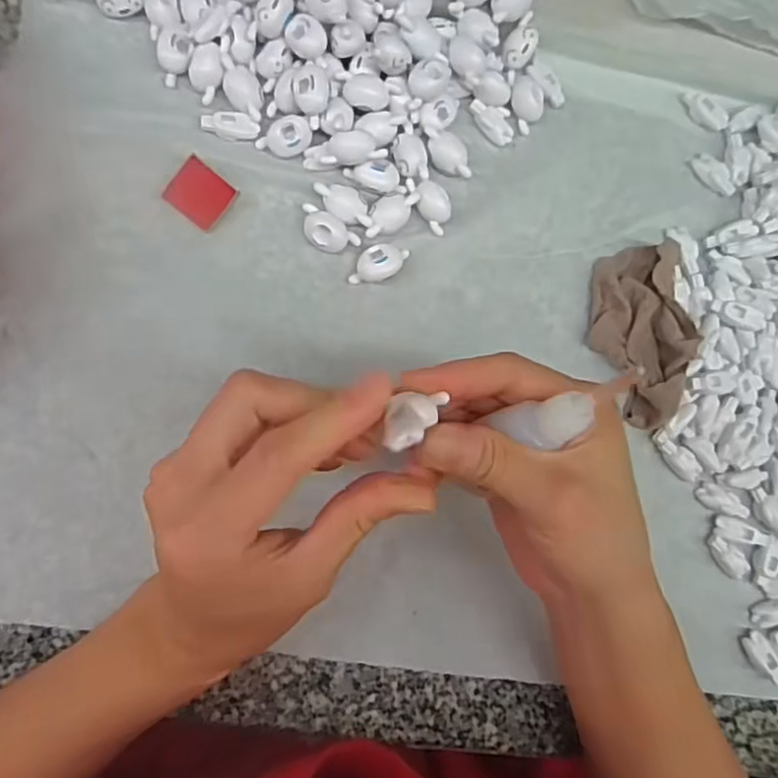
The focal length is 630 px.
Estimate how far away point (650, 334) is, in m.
0.323
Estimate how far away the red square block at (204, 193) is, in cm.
32.2
